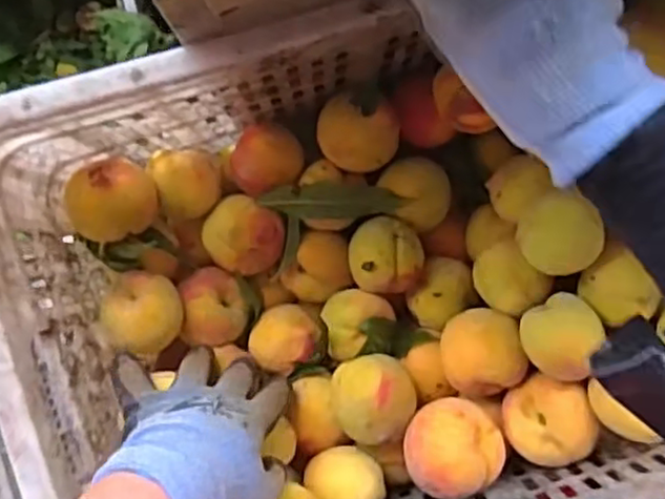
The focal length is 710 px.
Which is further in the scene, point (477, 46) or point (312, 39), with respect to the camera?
point (312, 39)

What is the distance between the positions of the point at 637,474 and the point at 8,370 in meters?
0.399

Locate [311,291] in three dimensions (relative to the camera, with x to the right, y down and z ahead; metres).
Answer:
(-0.017, 0.035, 0.595)

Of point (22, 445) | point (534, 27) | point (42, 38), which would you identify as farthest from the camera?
point (42, 38)

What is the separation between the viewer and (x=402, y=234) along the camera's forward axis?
0.559m

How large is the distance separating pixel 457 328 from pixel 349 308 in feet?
0.301

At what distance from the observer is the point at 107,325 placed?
1.775ft

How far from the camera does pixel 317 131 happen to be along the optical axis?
1.895ft

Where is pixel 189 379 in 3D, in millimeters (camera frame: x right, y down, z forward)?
(-98, 89, 496)

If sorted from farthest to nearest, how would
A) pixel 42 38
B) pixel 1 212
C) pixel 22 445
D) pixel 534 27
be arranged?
1. pixel 42 38
2. pixel 1 212
3. pixel 22 445
4. pixel 534 27

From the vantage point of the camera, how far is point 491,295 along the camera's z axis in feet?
1.775

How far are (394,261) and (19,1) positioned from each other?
43.36 inches

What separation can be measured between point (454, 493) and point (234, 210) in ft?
0.904

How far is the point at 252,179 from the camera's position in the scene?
0.585 meters

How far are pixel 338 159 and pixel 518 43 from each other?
321 mm

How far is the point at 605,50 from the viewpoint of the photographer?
255 millimetres

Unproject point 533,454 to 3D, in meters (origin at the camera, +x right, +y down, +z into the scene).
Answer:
(0.148, 0.151, 0.515)

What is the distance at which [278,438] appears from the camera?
0.507m

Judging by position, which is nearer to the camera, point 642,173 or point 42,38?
point 642,173

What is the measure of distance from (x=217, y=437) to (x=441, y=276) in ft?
0.772

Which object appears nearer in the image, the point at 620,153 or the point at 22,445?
the point at 620,153

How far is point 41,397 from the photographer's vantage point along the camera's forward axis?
0.427m

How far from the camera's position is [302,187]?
1.884 ft
